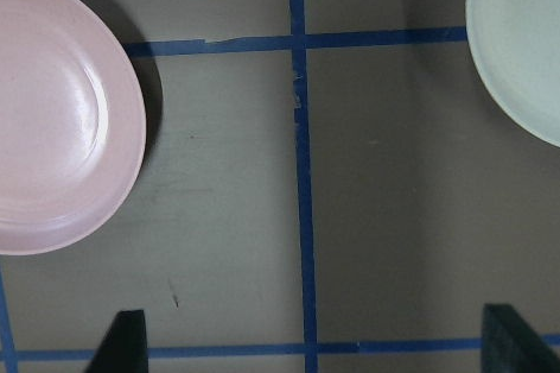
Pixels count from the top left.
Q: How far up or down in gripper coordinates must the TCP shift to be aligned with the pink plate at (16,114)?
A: 37 millimeters up
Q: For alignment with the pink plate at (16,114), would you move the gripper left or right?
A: left
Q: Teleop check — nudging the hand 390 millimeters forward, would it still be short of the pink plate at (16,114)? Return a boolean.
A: False
